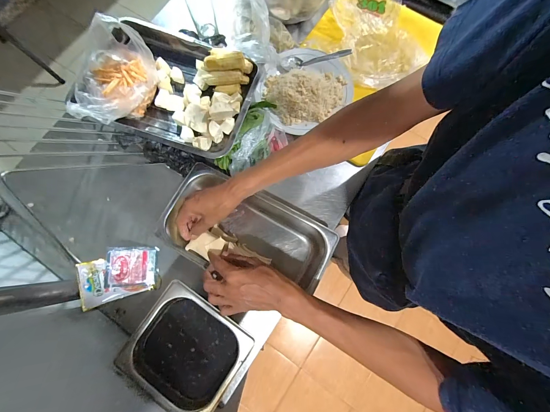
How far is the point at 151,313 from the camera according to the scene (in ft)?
1.33

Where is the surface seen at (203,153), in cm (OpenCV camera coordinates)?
(-13.6, -10.2, 47.2)

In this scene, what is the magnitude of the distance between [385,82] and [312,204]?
34.2 centimetres

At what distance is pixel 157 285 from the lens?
50.5 cm

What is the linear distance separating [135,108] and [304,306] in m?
0.49

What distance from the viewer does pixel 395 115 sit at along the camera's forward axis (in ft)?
1.01

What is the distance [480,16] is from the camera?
230 millimetres

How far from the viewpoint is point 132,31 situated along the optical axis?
0.43 metres

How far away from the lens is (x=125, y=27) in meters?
0.42

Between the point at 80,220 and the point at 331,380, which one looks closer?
the point at 80,220

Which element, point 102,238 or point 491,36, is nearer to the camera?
point 491,36

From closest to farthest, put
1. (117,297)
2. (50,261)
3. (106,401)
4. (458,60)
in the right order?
(458,60) → (106,401) → (117,297) → (50,261)

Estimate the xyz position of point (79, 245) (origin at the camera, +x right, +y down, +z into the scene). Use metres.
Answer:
(-0.432, 0.086, 0.542)

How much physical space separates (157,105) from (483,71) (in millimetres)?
540

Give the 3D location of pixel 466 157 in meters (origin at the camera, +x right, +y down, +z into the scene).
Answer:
(0.190, -0.048, 0.243)

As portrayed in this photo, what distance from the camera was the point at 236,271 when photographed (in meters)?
0.38

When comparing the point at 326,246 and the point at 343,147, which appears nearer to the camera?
the point at 343,147

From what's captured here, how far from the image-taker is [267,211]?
0.53 meters

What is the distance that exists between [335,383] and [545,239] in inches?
52.49

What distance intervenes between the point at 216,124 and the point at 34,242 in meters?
0.47

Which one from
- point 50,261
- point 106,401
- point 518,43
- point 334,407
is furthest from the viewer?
point 334,407

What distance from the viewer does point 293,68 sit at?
577 millimetres

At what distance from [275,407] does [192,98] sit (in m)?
1.39
